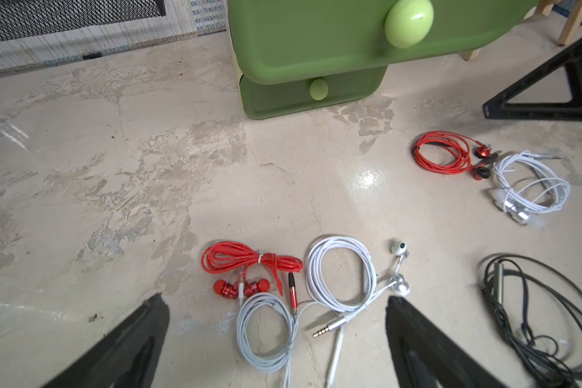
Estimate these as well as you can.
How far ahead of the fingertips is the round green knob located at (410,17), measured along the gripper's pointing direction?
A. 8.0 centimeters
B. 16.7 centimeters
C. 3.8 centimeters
A
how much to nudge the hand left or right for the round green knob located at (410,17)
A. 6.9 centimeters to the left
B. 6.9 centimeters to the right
B
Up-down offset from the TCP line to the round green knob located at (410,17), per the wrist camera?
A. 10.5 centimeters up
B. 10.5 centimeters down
A
